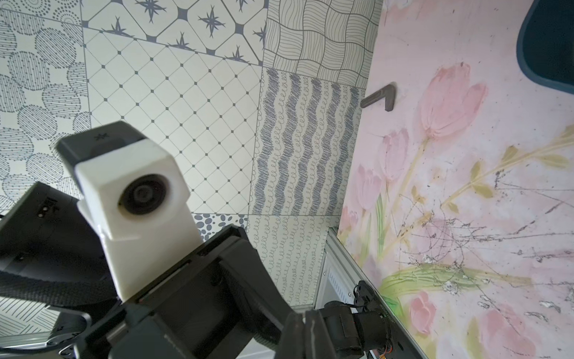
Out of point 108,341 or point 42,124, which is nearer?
point 108,341

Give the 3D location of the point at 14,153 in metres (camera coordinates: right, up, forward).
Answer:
(-0.536, 0.047, 0.514)

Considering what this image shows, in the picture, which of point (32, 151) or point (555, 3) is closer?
point (555, 3)

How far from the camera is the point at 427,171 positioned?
40.1 centimetres

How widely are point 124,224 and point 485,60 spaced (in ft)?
1.421

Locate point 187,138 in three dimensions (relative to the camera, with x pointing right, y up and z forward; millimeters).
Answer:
(-228, 88, 580)

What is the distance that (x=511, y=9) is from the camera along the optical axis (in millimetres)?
289

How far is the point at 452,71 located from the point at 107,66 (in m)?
0.629

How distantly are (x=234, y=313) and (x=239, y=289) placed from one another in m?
0.032

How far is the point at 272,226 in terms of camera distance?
704mm

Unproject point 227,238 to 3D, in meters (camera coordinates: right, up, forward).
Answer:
(-0.041, -0.038, 0.171)

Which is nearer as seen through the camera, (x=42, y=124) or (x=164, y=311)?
(x=164, y=311)

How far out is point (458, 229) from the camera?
34.1 cm

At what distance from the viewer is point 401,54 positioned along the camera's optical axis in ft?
1.572

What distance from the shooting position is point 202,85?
1.820 feet

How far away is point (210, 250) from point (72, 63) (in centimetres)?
54.7

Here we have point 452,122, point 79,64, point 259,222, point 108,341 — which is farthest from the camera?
point 259,222

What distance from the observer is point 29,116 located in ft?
1.648

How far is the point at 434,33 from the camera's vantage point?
0.401 meters

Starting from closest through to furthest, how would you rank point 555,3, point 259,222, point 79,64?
1. point 555,3
2. point 79,64
3. point 259,222

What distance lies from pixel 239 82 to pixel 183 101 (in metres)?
0.130

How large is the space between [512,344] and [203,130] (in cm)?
62.8

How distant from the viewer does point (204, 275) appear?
144mm
